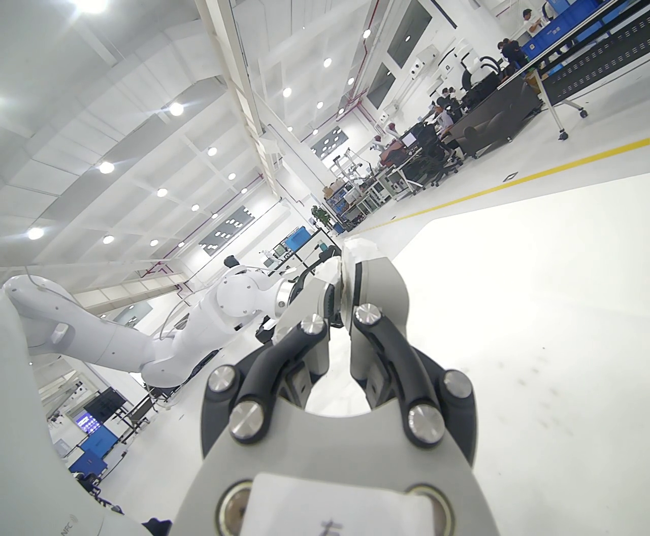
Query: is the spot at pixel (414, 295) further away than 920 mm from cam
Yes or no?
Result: No.
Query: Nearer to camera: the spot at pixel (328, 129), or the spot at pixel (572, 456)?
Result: The spot at pixel (572, 456).
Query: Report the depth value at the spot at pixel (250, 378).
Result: 67 mm.
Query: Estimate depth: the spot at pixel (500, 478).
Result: 169 mm.
